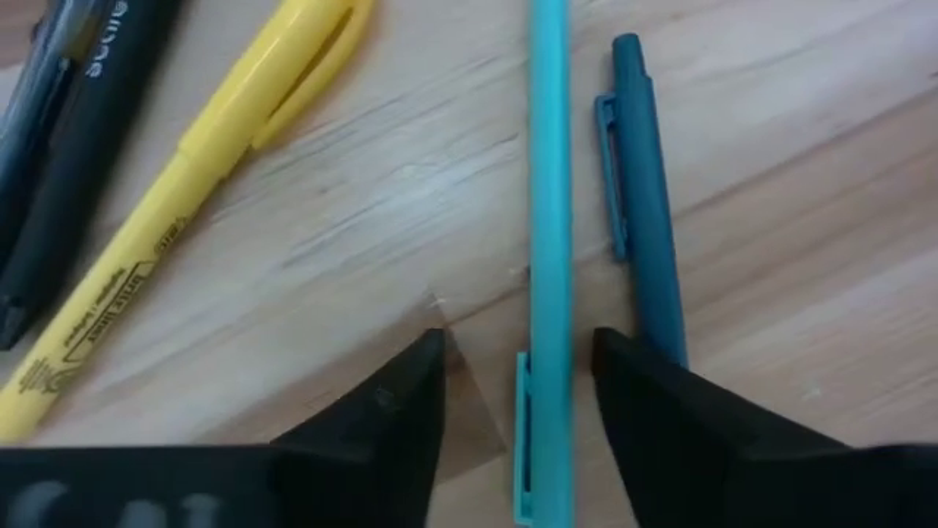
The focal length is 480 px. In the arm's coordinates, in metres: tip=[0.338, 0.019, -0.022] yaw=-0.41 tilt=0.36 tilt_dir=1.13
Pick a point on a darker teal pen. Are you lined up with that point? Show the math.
Darker teal pen: pixel (644, 206)
Going straight down, the gripper lands at: (517, 351)
Offset right in the image: about 0.024 m
Offset up in the image: about 0.031 m
Image right, in the arm's axes = (cos(yaw), sin(yaw)) = (cos(-0.41), sin(-0.41)) = (0.917, -0.399)
Image up, in the arm's axes = (-sin(yaw), cos(yaw)) = (0.399, 0.917)
Move = offset right * image right + offset up * image up = 0.024 * (0.917, -0.399) + 0.031 * (0.399, 0.917) = (0.034, 0.019) m
Goal = tip + move = (0.338, 0.019) + (0.034, 0.019) = (0.372, 0.038) m
Distance to move = sqrt(0.034^2 + 0.019^2) = 0.039 m
Lined up (within 0.02 m)? 0.039 >= 0.02, so no
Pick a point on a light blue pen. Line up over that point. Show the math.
Light blue pen: pixel (547, 220)
Going straight down, the gripper lands at: (517, 351)
Offset right in the image: about 0.004 m
Offset up in the image: about 0.028 m
Image right, in the arm's axes = (cos(yaw), sin(yaw)) = (cos(-0.41), sin(-0.41)) = (0.917, -0.399)
Image up, in the arm's axes = (-sin(yaw), cos(yaw)) = (0.399, 0.917)
Move = offset right * image right + offset up * image up = 0.004 * (0.917, -0.399) + 0.028 * (0.399, 0.917) = (0.015, 0.024) m
Goal = tip + move = (0.338, 0.019) + (0.015, 0.024) = (0.353, 0.043) m
Distance to move = sqrt(0.015^2 + 0.024^2) = 0.028 m
Lined up before the move (within 0.02 m)? 0.028 >= 0.02, so no
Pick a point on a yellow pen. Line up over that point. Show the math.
Yellow pen: pixel (220, 162)
Going straight down, the gripper lands at: (517, 351)
Offset right in the image: about -0.060 m
Offset up in the image: about 0.040 m
Image right, in the arm's axes = (cos(yaw), sin(yaw)) = (cos(-0.41), sin(-0.41)) = (0.917, -0.399)
Image up, in the arm's axes = (-sin(yaw), cos(yaw)) = (0.399, 0.917)
Move = offset right * image right + offset up * image up = -0.060 * (0.917, -0.399) + 0.040 * (0.399, 0.917) = (-0.039, 0.061) m
Goal = tip + move = (0.338, 0.019) + (-0.039, 0.061) = (0.299, 0.080) m
Distance to move = sqrt((-0.039)^2 + 0.061^2) = 0.072 m
Lined up before the move (within 0.02 m)? 0.072 >= 0.02, so no
